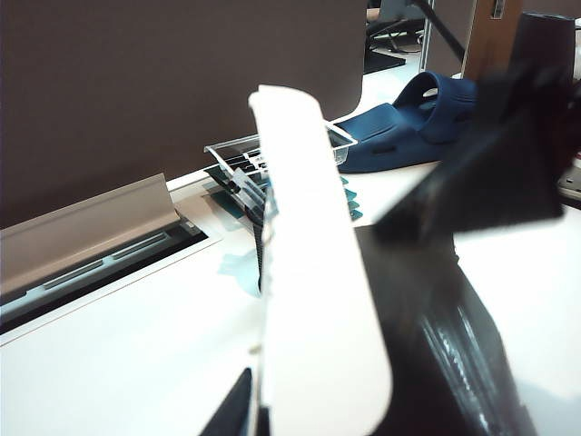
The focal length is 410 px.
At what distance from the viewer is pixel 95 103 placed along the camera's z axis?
48.5 cm

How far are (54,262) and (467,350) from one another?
0.479 meters

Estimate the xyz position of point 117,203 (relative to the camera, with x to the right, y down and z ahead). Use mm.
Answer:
(-226, -20, 517)

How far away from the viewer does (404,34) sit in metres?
1.357

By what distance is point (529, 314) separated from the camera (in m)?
0.387

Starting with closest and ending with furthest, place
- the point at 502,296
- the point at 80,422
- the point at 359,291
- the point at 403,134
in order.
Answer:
1. the point at 359,291
2. the point at 80,422
3. the point at 502,296
4. the point at 403,134

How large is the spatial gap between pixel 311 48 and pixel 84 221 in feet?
1.374

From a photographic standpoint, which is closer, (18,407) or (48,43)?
(18,407)

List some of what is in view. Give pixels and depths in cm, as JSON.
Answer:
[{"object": "mask", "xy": [458, 353], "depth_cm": 16.9}]

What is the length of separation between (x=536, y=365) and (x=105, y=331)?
38.5 cm

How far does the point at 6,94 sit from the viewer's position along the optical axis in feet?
1.396

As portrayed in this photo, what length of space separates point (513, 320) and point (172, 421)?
30.8cm

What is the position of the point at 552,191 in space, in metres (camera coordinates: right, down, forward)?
(0.094, -0.010, 0.153)

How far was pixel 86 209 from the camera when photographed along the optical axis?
0.497 meters

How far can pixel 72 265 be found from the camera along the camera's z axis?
0.484 meters

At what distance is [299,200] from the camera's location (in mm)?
97

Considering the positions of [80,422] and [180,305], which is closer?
[80,422]

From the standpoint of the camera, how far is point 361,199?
1.873 ft
